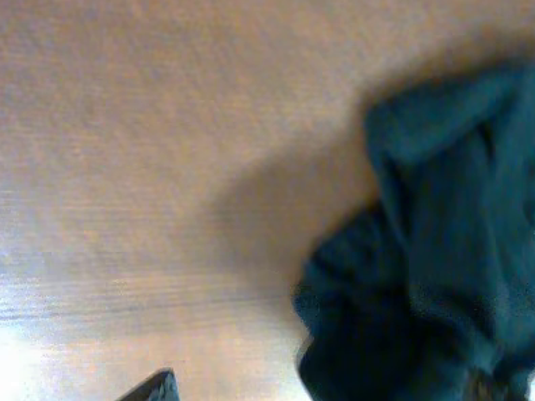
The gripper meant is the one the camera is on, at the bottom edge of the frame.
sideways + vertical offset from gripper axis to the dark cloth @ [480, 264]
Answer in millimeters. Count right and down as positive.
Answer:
(69, 24)
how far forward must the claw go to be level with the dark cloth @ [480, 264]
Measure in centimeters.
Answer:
9.7
